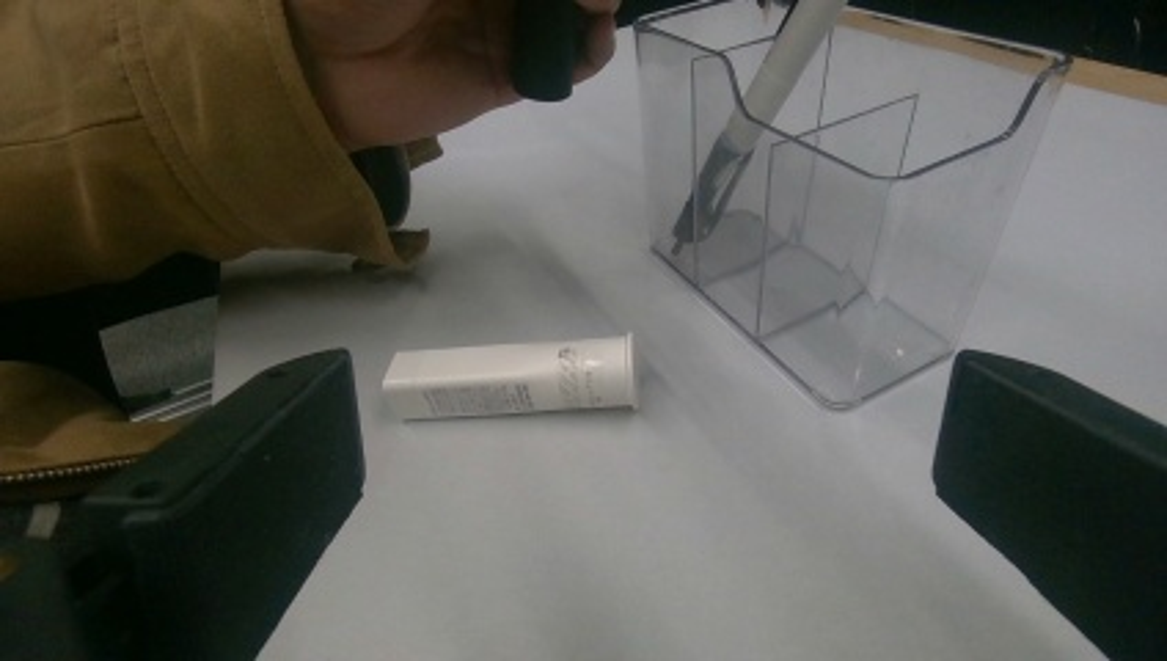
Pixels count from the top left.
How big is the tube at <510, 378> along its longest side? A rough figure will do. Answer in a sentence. I'd guess 9 cm.
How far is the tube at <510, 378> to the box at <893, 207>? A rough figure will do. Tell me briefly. Roughly 12 cm.
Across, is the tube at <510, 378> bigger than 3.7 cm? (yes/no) No.
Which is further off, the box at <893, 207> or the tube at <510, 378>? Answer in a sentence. The tube is the more distant one.
